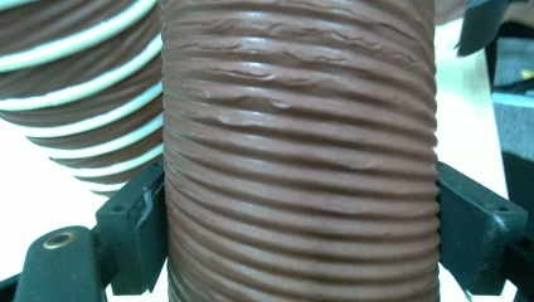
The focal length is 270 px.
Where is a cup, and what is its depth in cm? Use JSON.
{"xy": [299, 157], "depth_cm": 5.4}
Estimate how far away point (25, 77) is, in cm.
8.9
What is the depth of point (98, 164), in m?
0.122
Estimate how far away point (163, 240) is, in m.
0.076
